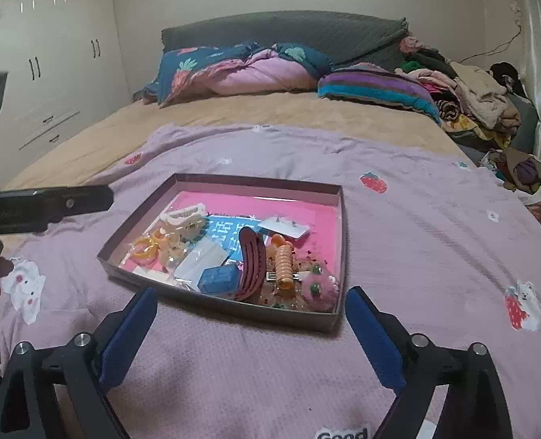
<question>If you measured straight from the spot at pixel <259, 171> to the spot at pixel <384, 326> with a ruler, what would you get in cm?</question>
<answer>42.1</answer>
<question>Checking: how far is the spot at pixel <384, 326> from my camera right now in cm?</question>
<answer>8.0</answer>
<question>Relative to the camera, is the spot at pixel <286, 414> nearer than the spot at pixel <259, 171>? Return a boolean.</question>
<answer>true</answer>
